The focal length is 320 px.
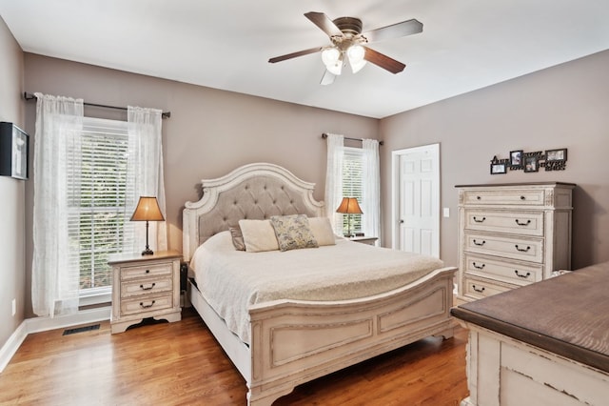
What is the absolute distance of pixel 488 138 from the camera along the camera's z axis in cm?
379

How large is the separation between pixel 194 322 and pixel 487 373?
3019 millimetres

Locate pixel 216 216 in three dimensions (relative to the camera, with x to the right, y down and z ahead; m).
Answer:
(-1.02, 0.16, 3.66)

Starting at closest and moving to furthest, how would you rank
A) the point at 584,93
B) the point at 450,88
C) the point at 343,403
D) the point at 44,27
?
the point at 343,403 < the point at 44,27 < the point at 584,93 < the point at 450,88

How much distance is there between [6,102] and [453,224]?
189 inches

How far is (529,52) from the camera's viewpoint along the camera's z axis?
291 centimetres

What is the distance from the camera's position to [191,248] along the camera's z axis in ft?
11.6

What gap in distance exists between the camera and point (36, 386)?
2.13 metres

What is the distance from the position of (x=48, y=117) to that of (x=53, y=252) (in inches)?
49.2

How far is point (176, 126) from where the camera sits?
3637mm

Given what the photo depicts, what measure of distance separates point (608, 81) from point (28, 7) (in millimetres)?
4789

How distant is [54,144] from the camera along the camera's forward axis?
2.96m

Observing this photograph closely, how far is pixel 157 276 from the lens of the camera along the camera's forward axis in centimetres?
313

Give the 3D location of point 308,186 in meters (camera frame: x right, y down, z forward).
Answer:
(0.06, -0.23, 4.34)

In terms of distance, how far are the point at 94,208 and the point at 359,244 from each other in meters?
2.82

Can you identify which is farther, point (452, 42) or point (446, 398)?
point (452, 42)

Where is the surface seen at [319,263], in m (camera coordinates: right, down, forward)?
(0.12, 0.50, 2.64)

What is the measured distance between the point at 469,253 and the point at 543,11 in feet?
7.59

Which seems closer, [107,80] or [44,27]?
[44,27]

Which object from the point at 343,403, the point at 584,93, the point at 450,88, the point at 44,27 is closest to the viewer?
the point at 343,403

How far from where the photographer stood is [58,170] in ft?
9.80

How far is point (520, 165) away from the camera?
3.48 m
